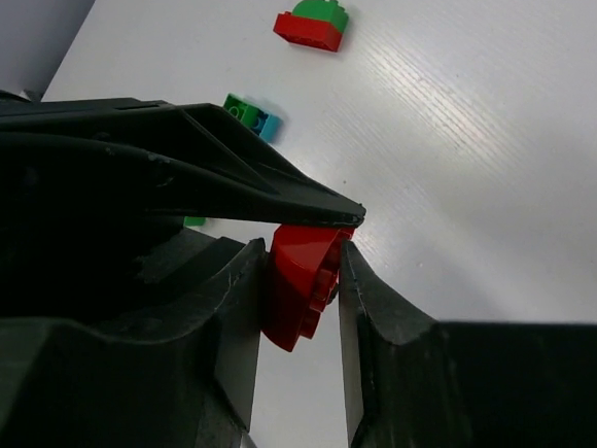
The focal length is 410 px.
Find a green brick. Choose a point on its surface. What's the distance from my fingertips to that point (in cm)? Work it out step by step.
Where the fingertips would meet: pixel (302, 249), depth ≈ 14.9 cm
Green brick: pixel (321, 9), depth ≈ 39.5 cm
Ahead = object depth - fingertip depth = 39.5 - 14.9 = 24.6 cm
Right of the fingertips ≈ 1.0 cm
Down from the fingertips ≈ -20.4 cm
Distance = √(ahead² + right² + down²) = √(24.6² + 1.0² + (-20.4)²) = 32.0 cm
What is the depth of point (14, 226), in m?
0.09
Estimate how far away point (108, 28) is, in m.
0.59
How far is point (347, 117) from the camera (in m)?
0.41
